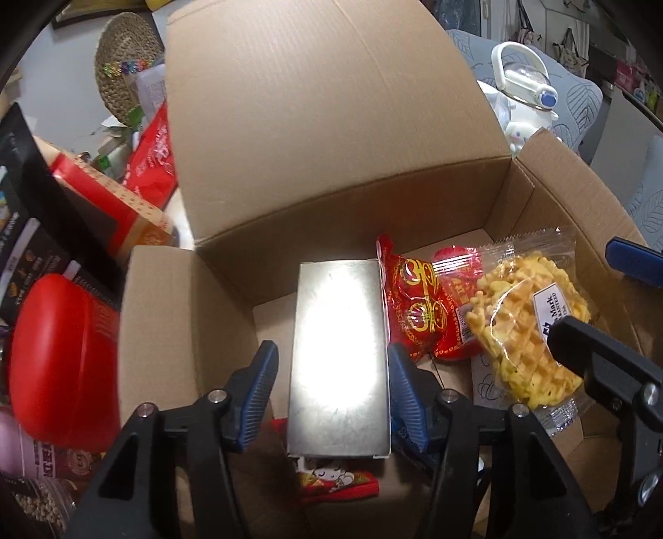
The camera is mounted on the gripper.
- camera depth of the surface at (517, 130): 0.20 m
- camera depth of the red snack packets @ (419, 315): 0.15 m
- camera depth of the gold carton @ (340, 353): 0.11 m
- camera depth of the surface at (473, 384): 0.14 m
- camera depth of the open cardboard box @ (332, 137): 0.13 m
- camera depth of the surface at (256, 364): 0.10 m
